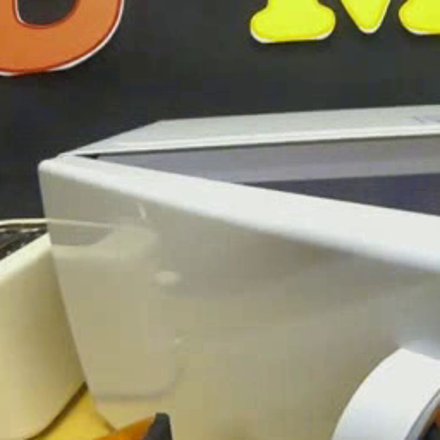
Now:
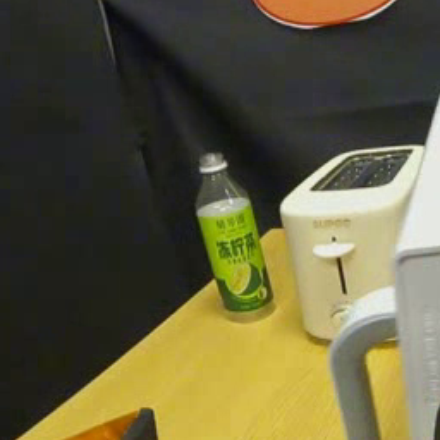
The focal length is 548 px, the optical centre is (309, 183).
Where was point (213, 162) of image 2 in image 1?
out of view
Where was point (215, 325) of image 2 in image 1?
out of view
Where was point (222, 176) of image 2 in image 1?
out of view
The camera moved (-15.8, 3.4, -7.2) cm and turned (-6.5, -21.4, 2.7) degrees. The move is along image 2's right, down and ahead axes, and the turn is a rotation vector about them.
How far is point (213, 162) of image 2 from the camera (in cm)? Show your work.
Same point in image 1: out of view, so can't triangulate
Estimated depth ≈ 55.1 cm
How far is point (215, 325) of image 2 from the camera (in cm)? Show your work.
Same point in image 1: out of view, so can't triangulate
Estimated depth ≈ 57.7 cm
